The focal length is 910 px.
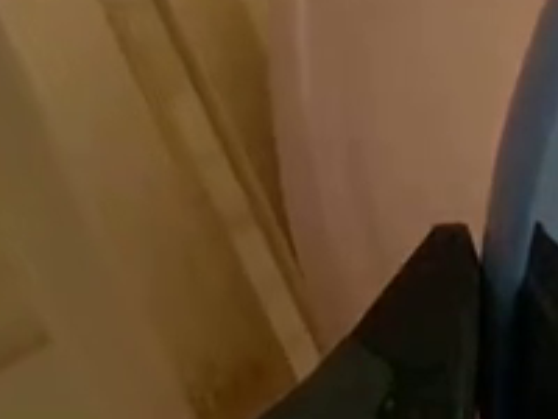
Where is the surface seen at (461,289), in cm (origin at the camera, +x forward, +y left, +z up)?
(8.5, -1.7, -0.7)

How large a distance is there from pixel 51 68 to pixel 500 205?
71 mm

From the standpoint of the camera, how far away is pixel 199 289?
139 millimetres

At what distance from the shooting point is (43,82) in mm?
131

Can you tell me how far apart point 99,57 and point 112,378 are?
48 millimetres

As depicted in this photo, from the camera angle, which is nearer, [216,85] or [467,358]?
[467,358]

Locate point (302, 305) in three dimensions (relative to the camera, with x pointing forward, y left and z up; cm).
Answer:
(14.9, -0.4, -1.5)

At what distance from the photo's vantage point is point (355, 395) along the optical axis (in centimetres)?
6.6

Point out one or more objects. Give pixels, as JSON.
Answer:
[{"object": "peach plate", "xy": [403, 20]}]

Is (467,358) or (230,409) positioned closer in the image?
(467,358)

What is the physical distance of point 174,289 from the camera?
13.6cm

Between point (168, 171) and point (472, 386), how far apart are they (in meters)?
0.080

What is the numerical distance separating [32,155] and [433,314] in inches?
3.02

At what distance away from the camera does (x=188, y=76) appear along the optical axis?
150 millimetres

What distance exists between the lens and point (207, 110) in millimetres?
148

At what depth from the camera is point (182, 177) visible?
0.141m

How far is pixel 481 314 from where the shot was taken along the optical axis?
0.089m
